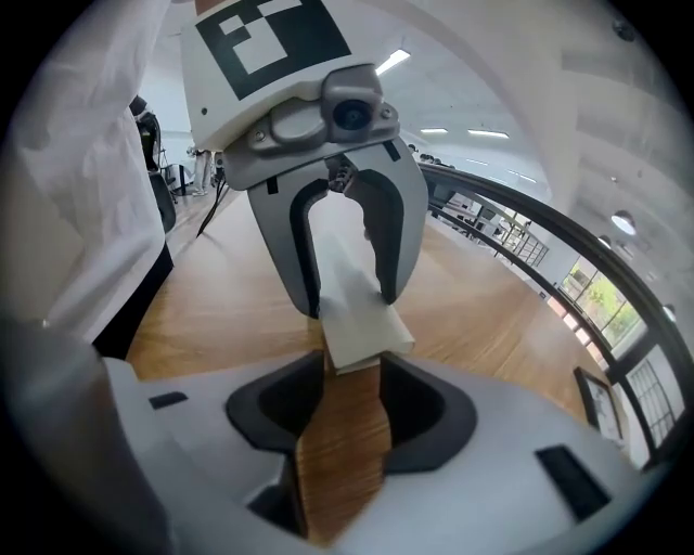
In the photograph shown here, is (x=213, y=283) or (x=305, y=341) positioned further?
(x=213, y=283)

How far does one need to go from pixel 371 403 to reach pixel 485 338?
0.161 metres

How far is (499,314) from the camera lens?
199 millimetres

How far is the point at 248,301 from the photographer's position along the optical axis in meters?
0.134

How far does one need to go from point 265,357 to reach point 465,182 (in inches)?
38.06

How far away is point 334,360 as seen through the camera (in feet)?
0.318

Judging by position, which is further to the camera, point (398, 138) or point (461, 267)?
point (461, 267)

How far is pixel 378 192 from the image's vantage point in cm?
12.0

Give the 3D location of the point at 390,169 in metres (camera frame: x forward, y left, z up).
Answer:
(0.103, -0.030, 0.073)

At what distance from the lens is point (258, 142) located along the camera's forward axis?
0.255 ft

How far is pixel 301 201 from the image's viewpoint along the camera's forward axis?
0.105m

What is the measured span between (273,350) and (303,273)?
0.060 meters

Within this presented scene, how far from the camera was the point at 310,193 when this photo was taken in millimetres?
105

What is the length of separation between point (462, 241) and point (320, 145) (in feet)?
1.943

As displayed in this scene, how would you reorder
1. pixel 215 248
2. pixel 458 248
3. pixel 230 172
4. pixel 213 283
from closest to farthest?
pixel 230 172
pixel 213 283
pixel 215 248
pixel 458 248

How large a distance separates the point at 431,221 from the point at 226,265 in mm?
714

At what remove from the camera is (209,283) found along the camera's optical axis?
13.7 centimetres

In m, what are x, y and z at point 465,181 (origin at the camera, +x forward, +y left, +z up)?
(0.637, -0.567, 0.444)

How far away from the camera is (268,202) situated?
98mm

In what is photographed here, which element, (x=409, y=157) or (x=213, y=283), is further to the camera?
(x=213, y=283)

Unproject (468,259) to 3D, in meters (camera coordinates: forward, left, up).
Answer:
(0.362, -0.304, 0.034)

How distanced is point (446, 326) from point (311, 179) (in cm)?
19.0

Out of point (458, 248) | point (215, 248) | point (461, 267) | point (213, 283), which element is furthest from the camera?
point (458, 248)
